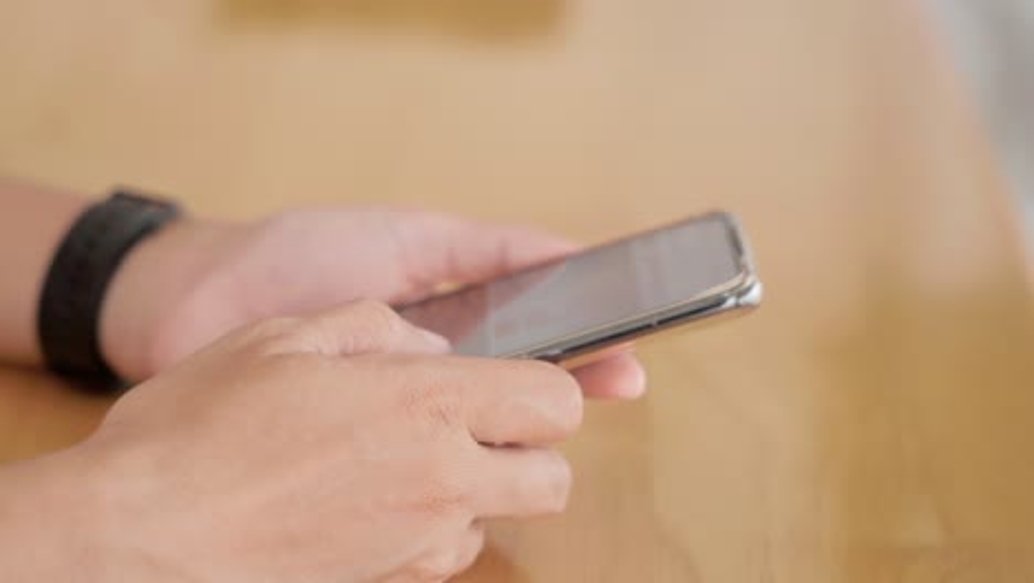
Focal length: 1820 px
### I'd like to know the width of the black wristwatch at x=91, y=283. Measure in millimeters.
21 mm.

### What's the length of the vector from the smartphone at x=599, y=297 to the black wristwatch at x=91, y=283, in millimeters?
187 mm.

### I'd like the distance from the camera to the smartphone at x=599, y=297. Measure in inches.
23.2 in.

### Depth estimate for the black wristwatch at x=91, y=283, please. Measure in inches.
25.5 in.

